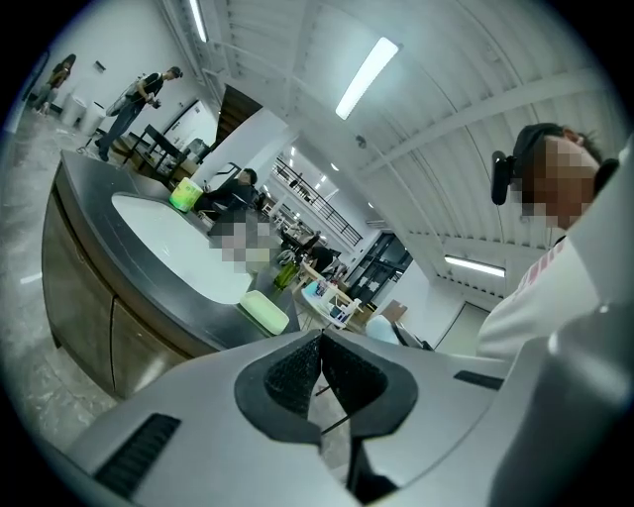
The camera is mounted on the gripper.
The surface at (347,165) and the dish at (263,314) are 10.0 feet apart.
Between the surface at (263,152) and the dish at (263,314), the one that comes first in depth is the dish at (263,314).
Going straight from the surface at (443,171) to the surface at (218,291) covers 8.1 feet.
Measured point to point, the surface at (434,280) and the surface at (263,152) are 17.1 feet apart.
